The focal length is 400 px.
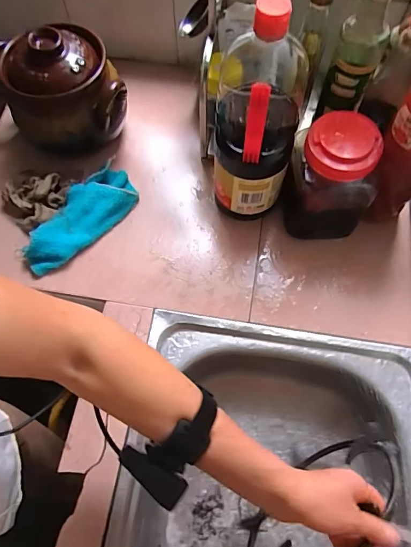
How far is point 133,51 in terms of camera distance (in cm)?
79.3

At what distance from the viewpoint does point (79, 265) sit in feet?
2.03

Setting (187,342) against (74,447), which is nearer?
(74,447)

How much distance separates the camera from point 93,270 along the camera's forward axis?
617 millimetres

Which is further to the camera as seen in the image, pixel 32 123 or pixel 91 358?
pixel 32 123

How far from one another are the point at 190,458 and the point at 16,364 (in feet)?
0.57

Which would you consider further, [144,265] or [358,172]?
[144,265]

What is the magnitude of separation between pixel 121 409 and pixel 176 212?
396 millimetres

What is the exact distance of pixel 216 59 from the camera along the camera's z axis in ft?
2.08

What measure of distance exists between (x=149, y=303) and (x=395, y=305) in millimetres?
369

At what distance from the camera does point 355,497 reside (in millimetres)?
383

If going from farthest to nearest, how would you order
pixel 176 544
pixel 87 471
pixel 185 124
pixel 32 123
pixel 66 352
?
pixel 185 124 → pixel 32 123 → pixel 176 544 → pixel 87 471 → pixel 66 352

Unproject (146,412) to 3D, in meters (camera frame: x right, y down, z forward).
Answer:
(-0.052, 0.121, 0.340)

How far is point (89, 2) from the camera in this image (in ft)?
2.37

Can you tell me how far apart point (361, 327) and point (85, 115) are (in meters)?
0.53

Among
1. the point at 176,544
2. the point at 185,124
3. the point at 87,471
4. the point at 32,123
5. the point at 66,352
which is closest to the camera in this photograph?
the point at 66,352

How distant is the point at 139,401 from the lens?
337 millimetres

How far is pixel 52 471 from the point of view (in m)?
0.74

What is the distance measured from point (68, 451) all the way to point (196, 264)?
1.041ft

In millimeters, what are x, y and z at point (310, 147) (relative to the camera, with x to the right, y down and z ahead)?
(134, -161, 519)

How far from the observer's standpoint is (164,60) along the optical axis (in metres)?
0.79

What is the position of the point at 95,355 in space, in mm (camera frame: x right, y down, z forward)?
(-91, 68, 323)

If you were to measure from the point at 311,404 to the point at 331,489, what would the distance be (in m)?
0.24
